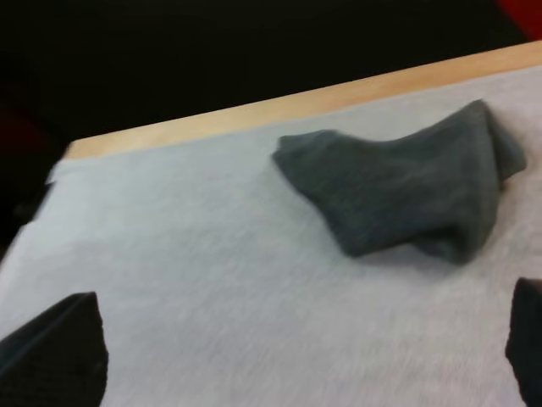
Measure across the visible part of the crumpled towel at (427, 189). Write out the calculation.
Real size ≈ 16.8 cm
Edges: (317, 210), (516, 173)
Size in the image = √((516 − 317)² + (210 − 173)²) = 202 px
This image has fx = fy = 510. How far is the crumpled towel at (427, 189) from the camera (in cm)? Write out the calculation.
Depth = focal length × real size / size in the image = 510 × 16.8 / 202 = 42.4 cm
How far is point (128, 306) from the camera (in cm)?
56.4
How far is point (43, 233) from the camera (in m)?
0.74
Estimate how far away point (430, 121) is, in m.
0.48
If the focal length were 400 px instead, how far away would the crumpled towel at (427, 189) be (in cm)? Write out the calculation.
Depth = focal length × real size / size in the image = 400 × 16.8 / 202 = 33.3 cm
